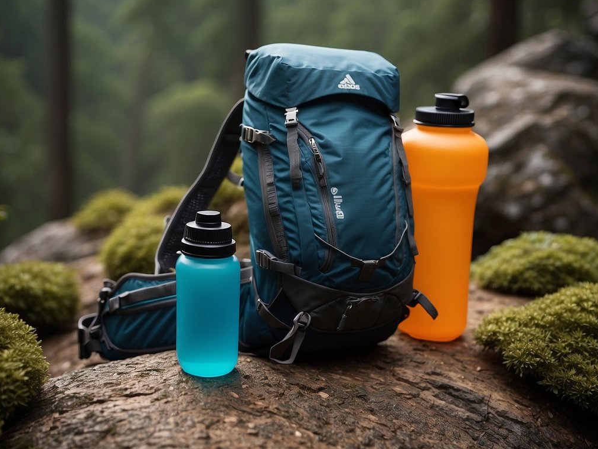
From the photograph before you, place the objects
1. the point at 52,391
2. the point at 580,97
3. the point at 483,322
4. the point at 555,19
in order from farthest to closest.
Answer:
the point at 555,19, the point at 580,97, the point at 483,322, the point at 52,391

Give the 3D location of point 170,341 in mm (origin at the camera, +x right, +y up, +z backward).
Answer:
(-583, -534, -2875)

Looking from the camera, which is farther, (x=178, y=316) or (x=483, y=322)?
(x=483, y=322)

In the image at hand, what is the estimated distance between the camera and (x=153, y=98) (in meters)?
21.3

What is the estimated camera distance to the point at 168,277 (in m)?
2.96

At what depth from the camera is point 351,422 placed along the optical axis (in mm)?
2324

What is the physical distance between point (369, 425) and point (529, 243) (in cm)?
232

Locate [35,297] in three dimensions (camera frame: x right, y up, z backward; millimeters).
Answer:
(-1624, -451, -3921)

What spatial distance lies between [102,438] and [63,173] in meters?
9.01

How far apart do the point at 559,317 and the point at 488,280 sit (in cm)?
102

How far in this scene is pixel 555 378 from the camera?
107 inches

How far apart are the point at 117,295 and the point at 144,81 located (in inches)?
768

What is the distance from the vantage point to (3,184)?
14862 millimetres

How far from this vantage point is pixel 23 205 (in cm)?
1601

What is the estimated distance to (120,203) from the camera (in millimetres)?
6326

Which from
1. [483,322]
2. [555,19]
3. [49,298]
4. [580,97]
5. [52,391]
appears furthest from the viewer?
[555,19]

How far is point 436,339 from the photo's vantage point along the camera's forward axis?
3.22 m

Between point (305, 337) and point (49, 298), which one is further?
point (49, 298)

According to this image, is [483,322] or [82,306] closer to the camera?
[483,322]

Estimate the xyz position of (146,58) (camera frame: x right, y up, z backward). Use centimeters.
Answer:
(-489, 534, -2040)

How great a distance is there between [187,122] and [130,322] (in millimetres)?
15394

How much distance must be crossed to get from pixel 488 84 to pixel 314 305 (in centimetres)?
467

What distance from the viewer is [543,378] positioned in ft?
9.32
